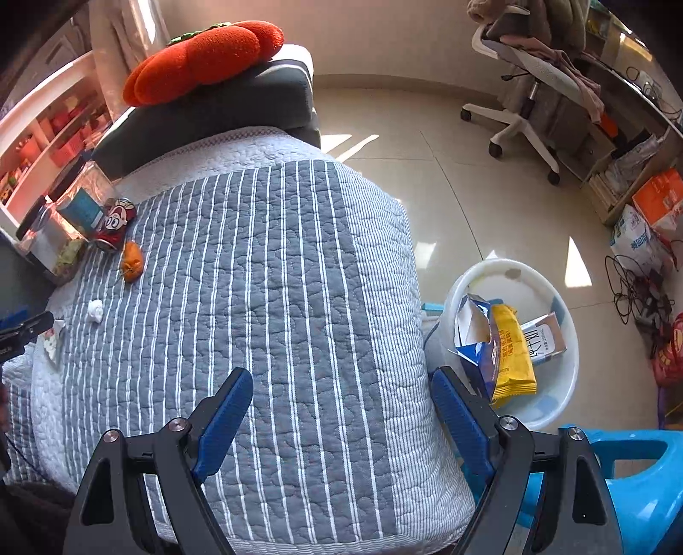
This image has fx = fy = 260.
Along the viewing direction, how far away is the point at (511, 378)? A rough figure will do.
About 208 millimetres.
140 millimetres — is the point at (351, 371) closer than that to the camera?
no
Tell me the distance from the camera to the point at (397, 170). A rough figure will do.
I'd estimate 765 millimetres.
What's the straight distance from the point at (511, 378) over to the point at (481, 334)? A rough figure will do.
I get 57 millimetres.
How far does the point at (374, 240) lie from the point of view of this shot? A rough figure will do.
Looks like 300 millimetres.
